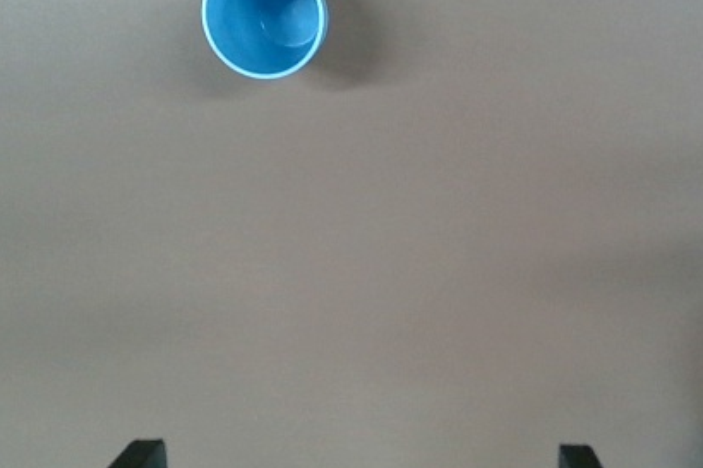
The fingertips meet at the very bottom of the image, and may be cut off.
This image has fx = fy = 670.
- tool tip to the bright cup at 264,9 along axis (cm): 38.3
- finger alignment to the bright cup at 264,9 (cm; use signs: + is right and up): [-10.2, 18.2]
